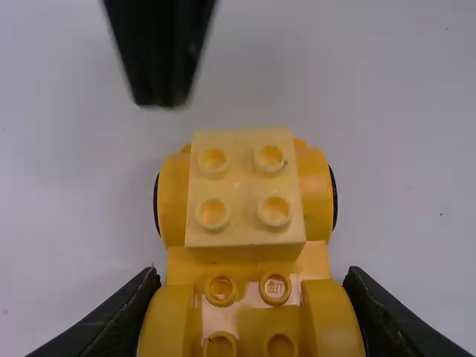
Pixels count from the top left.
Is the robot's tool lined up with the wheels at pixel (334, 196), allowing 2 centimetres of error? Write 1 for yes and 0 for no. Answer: 0
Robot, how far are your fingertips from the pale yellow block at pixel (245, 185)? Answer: 0.036 metres
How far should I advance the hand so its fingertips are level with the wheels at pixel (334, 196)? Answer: 0.016 metres
